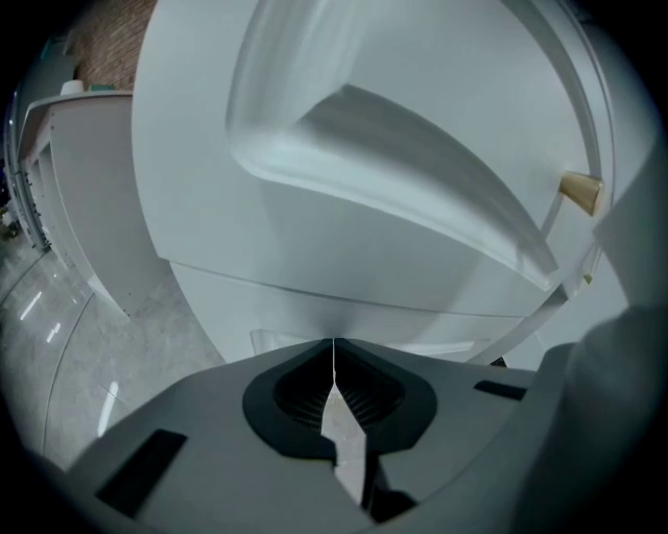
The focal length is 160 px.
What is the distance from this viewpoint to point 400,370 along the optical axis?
62 millimetres

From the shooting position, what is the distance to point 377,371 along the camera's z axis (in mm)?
67

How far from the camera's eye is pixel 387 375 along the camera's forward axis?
6.1cm

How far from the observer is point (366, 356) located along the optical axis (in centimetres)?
7.8

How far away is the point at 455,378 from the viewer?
0.05 m
